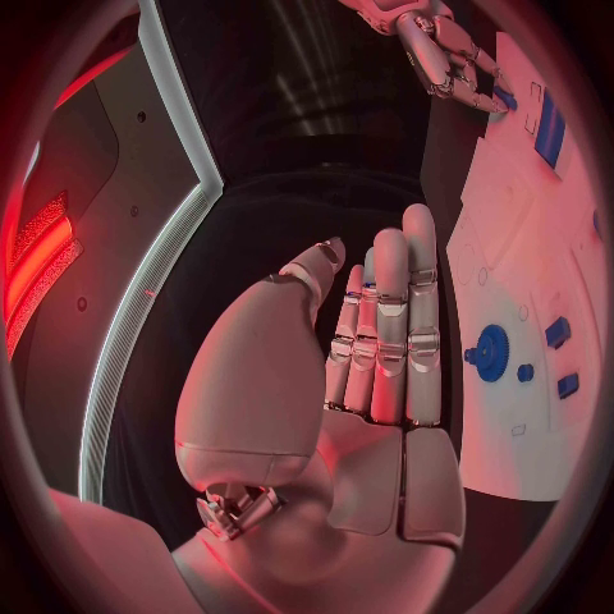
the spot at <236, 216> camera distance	104 cm.
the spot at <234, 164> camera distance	118 cm.
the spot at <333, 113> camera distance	78 cm.
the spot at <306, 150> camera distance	97 cm.
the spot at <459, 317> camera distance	25 cm.
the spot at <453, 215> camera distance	29 cm.
